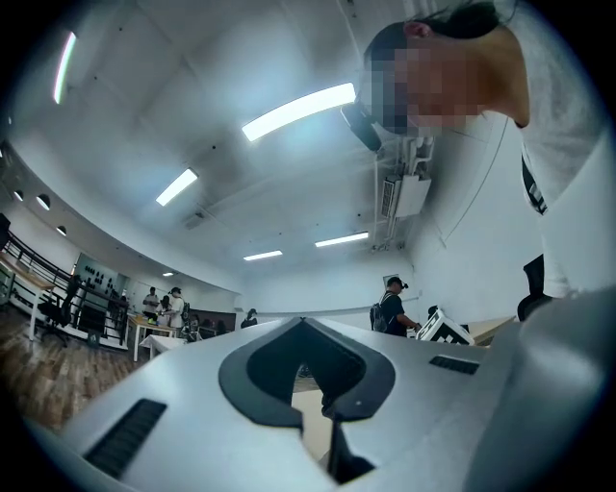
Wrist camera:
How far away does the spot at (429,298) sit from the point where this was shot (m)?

2.666 m

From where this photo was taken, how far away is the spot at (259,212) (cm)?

320.5 cm

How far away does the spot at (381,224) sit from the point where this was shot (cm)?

340.1 cm

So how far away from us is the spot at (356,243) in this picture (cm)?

416.6 cm

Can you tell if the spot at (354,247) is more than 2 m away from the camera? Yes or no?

Yes

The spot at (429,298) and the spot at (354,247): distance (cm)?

244.3 cm

